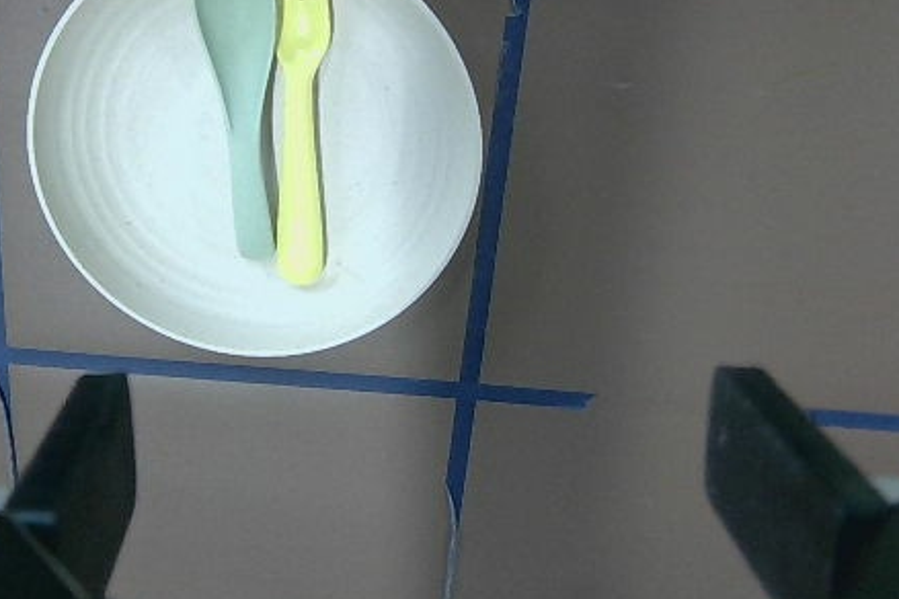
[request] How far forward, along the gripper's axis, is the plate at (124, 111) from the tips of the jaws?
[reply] 0.288 meters
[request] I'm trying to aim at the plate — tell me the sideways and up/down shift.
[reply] 0.122 meters to the left; 0.002 meters up
